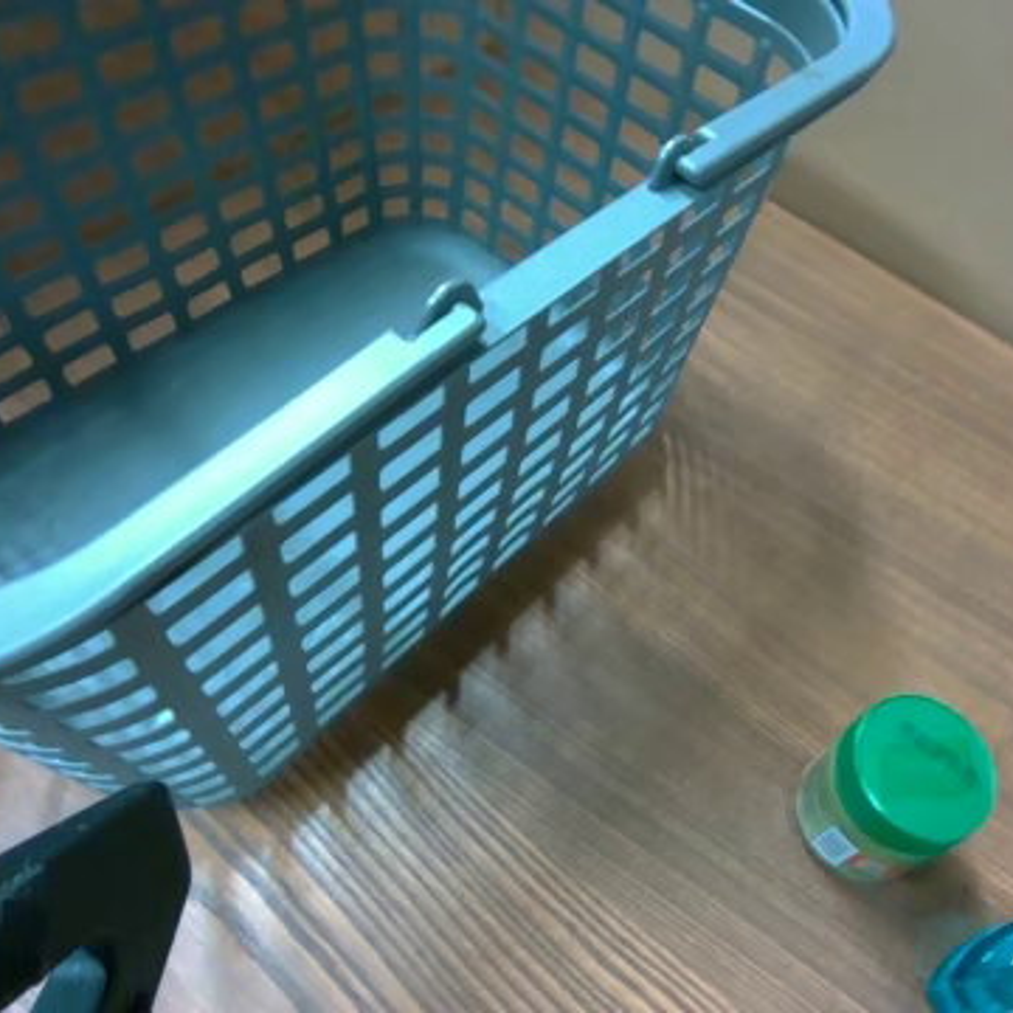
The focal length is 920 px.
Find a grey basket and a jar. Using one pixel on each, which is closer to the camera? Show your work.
Grey basket: pixel (234, 279), depth ≈ 53.7 cm
Jar: pixel (899, 792), depth ≈ 38.5 cm
Comparison: 38.5 < 53.7
Closer: jar
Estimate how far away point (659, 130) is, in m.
0.46
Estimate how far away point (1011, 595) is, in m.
0.56
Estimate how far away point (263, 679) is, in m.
0.31
